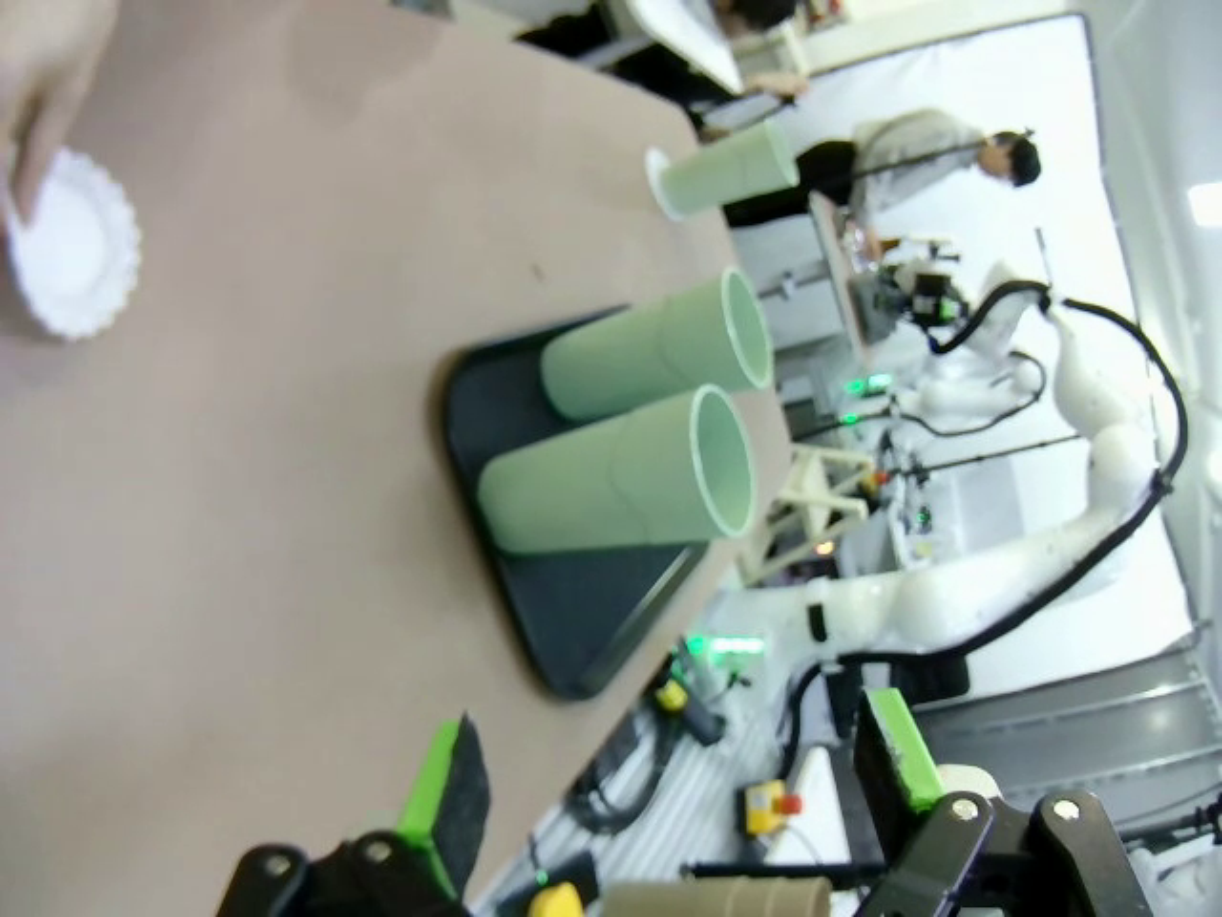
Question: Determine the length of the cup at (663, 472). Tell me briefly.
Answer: The span of the cup at (663, 472) along its longest direction is 17.1 cm.

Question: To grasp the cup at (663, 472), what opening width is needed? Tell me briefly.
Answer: The real width of the cup at (663, 472) is roughly 7.3 cm.

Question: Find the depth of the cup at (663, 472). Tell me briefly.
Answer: From the viewpoint of this photo, the cup at (663, 472) is 36.6 cm away.

